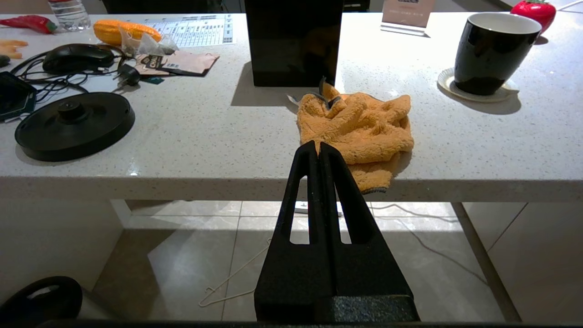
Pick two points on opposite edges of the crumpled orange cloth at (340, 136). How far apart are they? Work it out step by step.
Actual span ≈ 13.8 cm
Edges: (299, 130), (412, 148)
Span in the image = √((412 - 299)² + (148 - 130)²) = 114 px
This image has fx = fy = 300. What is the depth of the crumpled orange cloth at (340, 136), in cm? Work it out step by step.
Depth = focal length × actual span / span in the image = 300 × 13.8 / 114 = 36.3 cm
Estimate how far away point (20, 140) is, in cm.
36.3
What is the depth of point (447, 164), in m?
0.350
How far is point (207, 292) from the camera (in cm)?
117.8
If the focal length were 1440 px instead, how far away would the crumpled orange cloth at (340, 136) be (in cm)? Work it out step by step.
Depth = focal length × actual span / span in the image = 1440 × 13.8 / 114 = 174.3 cm
